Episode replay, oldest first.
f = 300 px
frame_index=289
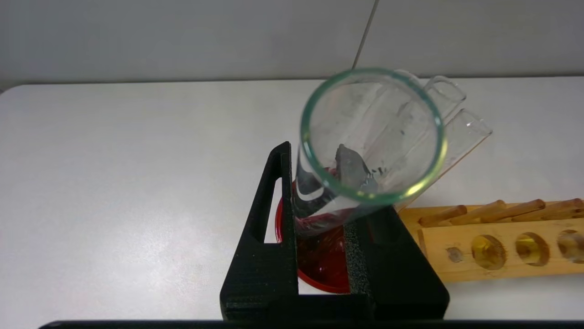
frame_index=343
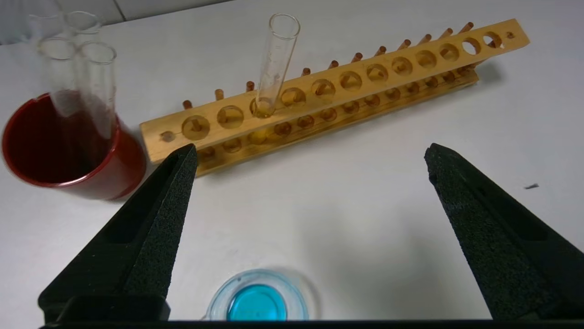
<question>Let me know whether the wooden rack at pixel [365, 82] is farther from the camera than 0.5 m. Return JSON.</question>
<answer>{"answer": false}</answer>
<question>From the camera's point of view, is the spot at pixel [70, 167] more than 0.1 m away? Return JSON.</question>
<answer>{"answer": true}</answer>
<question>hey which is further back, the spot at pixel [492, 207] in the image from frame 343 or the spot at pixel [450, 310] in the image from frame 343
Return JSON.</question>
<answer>{"answer": "spot at pixel [450, 310] in the image from frame 343"}</answer>
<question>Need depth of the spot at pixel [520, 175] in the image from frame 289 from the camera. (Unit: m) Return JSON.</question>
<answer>{"answer_m": 0.309}</answer>
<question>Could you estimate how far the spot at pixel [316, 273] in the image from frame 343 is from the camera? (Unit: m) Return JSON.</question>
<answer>{"answer_m": 0.308}</answer>
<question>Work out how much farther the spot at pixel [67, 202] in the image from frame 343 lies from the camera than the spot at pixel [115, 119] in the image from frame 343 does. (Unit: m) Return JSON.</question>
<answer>{"answer_m": 0.072}</answer>
